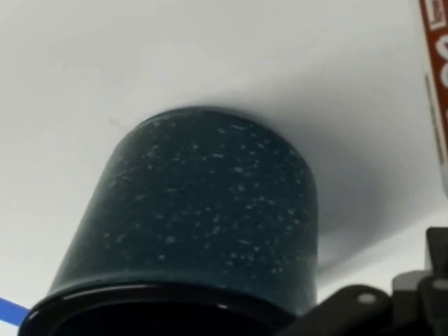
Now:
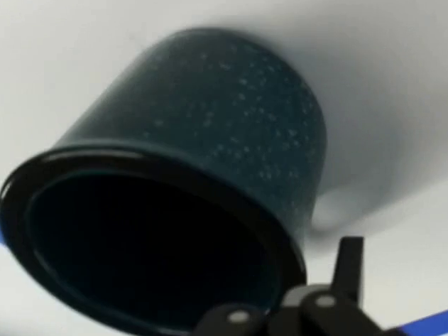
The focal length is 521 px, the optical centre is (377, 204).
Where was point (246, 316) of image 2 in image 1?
on the gripper
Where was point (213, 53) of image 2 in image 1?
[202, 140]
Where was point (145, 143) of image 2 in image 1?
[163, 268]
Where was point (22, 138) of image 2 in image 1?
[2, 220]
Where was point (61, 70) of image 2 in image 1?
[38, 156]
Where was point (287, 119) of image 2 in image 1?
[285, 198]
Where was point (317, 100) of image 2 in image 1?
[304, 160]
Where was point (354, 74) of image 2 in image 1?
[339, 134]
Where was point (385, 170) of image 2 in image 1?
[374, 213]
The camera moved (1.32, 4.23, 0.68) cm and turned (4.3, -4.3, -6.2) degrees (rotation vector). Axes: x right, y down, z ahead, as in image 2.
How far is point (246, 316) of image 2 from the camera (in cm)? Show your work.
Same point in image 1: it moves with the camera, so can't triangulate
Estimated depth: about 11.2 cm
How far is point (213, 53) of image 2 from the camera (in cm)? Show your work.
Same point in image 1: (202, 140)
Lens distortion: small
Corrected for the turn = (202, 140) rotated by (-4.3, 4.3, 6.2) degrees = (251, 164)
Disparity in y = 164 - 53 = 111 px
Pixels from centre = 164 - 204 = -40 px
Depth = (focal length * move down - pixels from centre * move ahead) / disparity = (521 * 4.23 - (-40) * 0.68) / 111 = (2203.83 - (-27.2)) / 111 = 2231.03 / 111 = 20.1 cm
